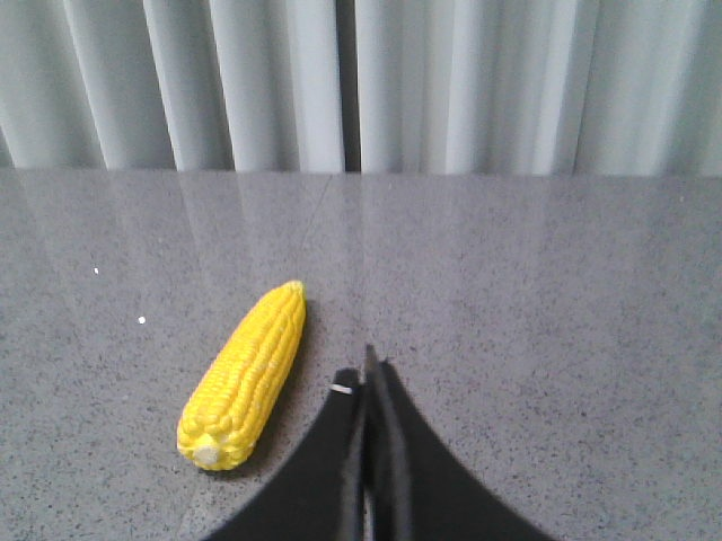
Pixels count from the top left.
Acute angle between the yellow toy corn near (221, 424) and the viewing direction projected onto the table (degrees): 17
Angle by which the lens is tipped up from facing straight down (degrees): 58
